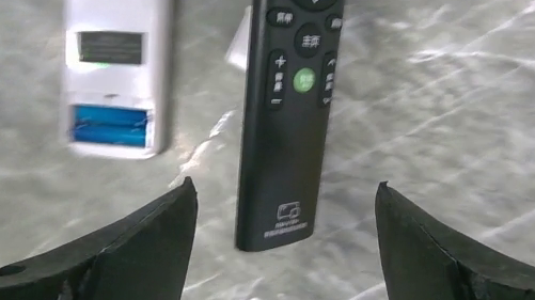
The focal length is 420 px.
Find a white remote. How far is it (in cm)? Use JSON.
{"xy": [116, 46], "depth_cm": 22.4}
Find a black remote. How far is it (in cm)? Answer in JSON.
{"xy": [287, 93], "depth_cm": 15.5}
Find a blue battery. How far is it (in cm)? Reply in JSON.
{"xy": [109, 126], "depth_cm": 23.2}
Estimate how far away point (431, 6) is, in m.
0.23
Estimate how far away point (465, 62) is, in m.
0.24
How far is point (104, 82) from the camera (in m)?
0.23
